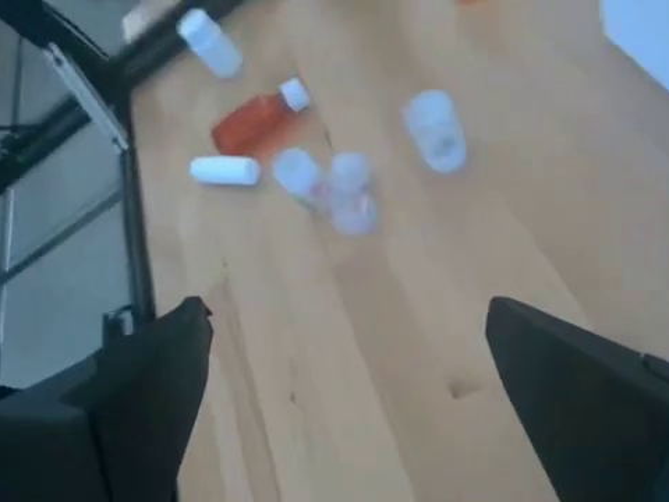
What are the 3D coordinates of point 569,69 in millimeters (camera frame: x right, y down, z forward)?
(173, -134, 343)

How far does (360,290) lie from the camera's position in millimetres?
348

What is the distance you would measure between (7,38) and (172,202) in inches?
160.61

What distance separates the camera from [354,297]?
13.73 inches

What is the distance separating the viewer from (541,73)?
0.352 meters

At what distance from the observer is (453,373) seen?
0.297 meters

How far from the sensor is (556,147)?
32.5 cm

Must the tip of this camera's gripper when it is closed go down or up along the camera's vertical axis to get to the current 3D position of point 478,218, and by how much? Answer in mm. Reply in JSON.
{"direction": "up", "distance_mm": 42}

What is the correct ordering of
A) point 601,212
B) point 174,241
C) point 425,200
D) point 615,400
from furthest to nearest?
1. point 174,241
2. point 425,200
3. point 601,212
4. point 615,400

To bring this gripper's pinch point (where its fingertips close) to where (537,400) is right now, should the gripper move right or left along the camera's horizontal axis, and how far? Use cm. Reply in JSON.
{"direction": "right", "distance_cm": 3.6}

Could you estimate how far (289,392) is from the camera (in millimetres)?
341

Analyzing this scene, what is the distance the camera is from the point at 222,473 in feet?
1.112

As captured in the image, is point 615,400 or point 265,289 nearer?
point 615,400

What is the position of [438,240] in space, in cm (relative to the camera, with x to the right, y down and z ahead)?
(7.5, -0.8, 33.7)

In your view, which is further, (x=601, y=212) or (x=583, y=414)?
(x=601, y=212)

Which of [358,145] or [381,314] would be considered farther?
[358,145]

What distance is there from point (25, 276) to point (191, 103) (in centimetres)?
201.9

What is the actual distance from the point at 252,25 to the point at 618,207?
45.0 centimetres

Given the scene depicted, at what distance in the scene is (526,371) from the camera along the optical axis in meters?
0.094

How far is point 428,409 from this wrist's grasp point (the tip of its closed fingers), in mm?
211

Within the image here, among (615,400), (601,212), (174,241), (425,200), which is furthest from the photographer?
(174,241)

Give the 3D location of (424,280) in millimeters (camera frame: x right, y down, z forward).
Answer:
(64, 21, 330)

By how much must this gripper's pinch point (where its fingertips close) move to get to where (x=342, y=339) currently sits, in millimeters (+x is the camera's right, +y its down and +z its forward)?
(1, 47, 230)

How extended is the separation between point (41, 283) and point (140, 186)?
1.843 meters

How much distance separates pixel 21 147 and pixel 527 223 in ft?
2.365

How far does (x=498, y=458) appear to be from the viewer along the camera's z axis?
0.268m
